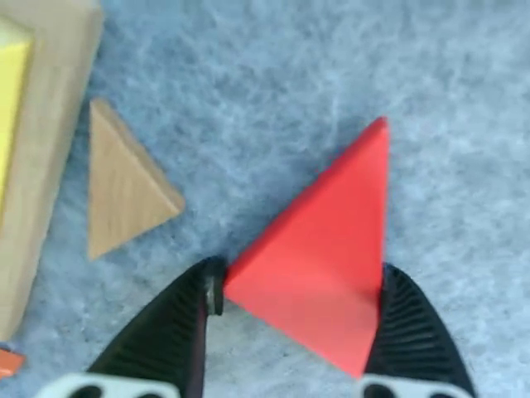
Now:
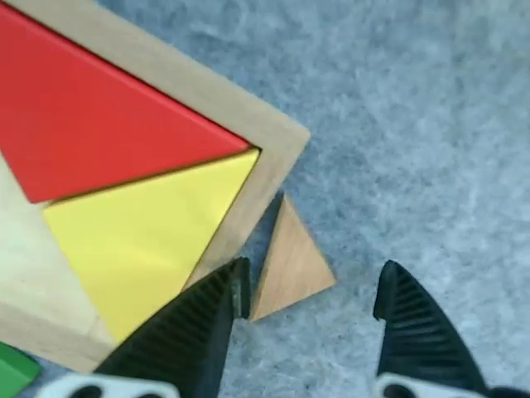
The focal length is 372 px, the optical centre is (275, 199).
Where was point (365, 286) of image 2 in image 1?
[227, 218]
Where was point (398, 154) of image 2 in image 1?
[237, 47]
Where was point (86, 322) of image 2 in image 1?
out of view
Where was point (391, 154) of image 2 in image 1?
[228, 47]
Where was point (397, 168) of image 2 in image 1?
[240, 68]
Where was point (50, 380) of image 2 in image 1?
out of view
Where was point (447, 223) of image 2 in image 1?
[313, 143]
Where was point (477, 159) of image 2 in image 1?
[339, 54]
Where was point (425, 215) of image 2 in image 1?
[284, 132]
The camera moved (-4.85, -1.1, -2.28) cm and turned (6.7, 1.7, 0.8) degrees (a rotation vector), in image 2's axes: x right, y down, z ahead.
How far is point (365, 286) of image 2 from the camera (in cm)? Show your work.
Same point in image 1: (227, 218)
Lens distortion: small
Without the rotation = (227, 218) rotated by (-6.7, -1.7, -0.8) degrees = (216, 263)
Disparity in x = 216 - 365 = -149 px
Pixels from centre = 216 - 275 = -59 px
Depth = (focal length * move right - pixels from centre * move ahead) / disparity = (372 * (-4.85) - (-59) * (-2.28)) / (-149) = (-1804.2 - 134.52) / (-149) = -1938.72 / (-149) = 13.0 cm
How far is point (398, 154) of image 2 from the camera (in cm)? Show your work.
Same point in image 1: (237, 47)
Lens distortion: small
Without the rotation = (237, 47) rotated by (-6.7, -1.7, -0.8) degrees = (226, 96)
Disparity in x = 226 - 398 = -172 px
Pixels from centre = 226 - 275 = -49 px
Depth = (focal length * move right - pixels from centre * move ahead) / disparity = (372 * (-4.85) - (-49) * (-2.28)) / (-172) = (-1804.2 - 111.72) / (-172) = -1915.92 / (-172) = 11.1 cm
